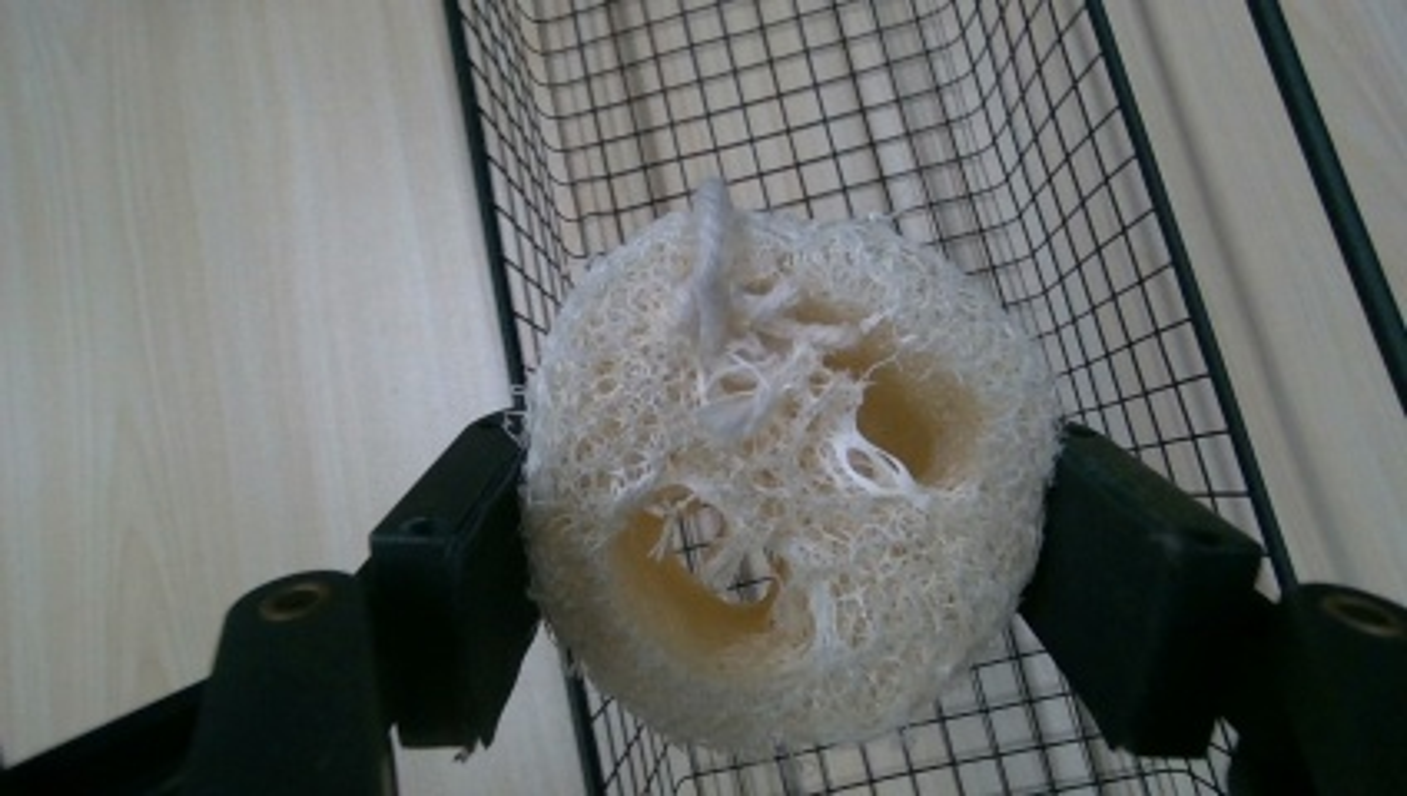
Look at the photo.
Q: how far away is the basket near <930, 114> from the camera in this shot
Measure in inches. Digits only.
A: 9.5
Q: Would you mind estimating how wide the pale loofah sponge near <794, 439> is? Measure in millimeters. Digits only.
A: 50
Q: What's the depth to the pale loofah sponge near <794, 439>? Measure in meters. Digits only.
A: 0.067
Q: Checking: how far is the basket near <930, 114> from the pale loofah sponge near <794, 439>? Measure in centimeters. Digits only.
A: 21.2
